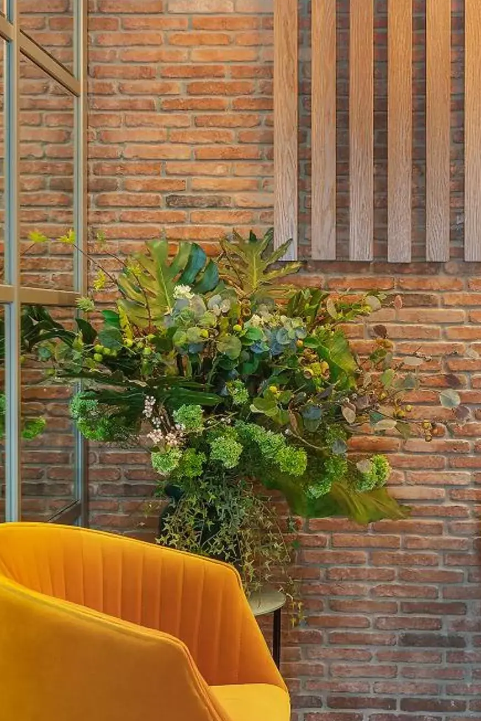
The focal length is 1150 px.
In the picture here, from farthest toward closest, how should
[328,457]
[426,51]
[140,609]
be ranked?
[426,51], [328,457], [140,609]

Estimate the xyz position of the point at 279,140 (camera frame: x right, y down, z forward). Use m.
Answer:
(0.13, -0.72, 3.75)

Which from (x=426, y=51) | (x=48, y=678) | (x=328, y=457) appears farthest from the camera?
(x=426, y=51)

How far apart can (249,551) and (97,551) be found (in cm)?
61

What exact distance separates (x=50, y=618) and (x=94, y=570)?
579mm

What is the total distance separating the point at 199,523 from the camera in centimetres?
315

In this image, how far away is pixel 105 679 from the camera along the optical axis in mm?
2050

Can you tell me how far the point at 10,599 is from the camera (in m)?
2.07

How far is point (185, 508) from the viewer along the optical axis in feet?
10.3

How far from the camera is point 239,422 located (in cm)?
302

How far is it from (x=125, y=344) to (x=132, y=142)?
104cm

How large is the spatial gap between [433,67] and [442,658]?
76.6 inches

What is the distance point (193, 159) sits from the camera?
385cm

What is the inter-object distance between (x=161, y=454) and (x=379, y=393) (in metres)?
0.66

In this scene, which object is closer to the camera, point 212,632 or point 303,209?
point 212,632

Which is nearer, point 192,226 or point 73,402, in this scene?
point 73,402

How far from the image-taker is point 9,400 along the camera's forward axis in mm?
2971

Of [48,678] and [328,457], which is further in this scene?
[328,457]

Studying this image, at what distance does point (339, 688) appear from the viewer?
3.81 m

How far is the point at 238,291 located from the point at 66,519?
0.90 m

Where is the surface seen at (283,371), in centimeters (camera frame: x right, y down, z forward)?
(11, 3, 304)

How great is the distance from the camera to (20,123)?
9.98 ft

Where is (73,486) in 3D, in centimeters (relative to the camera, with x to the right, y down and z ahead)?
(-53, 40, 368)
